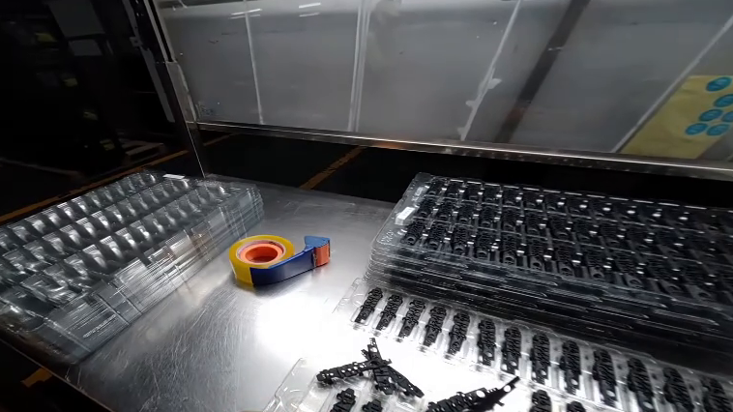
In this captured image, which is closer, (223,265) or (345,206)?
(223,265)

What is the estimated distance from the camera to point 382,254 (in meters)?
0.456

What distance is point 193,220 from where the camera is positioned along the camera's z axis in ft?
1.549

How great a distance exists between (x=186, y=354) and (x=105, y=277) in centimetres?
17.4

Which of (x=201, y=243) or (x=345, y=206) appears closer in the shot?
(x=201, y=243)

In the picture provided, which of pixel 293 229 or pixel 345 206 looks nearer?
pixel 293 229

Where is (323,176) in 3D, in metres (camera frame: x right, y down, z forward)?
(-0.343, -0.302, 2.449)

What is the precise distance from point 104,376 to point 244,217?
0.407 m

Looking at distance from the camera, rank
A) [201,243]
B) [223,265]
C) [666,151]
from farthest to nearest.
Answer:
1. [666,151]
2. [223,265]
3. [201,243]

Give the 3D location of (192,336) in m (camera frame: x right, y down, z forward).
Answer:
(-0.234, 0.232, 0.343)

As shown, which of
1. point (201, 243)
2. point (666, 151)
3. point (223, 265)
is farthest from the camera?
point (666, 151)

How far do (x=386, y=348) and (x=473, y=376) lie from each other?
0.103 m

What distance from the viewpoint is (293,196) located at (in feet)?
2.499

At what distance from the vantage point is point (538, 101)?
607 millimetres

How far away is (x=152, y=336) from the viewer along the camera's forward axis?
0.333 m

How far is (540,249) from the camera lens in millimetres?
469

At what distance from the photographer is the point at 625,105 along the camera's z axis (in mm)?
589

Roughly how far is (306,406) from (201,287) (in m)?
0.320

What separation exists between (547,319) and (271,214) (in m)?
0.545

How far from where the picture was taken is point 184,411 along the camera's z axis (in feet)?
0.820

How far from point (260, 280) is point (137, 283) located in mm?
179

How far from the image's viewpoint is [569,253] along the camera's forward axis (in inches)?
18.32

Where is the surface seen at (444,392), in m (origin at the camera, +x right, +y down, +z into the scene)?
(0.088, 0.269, 0.318)
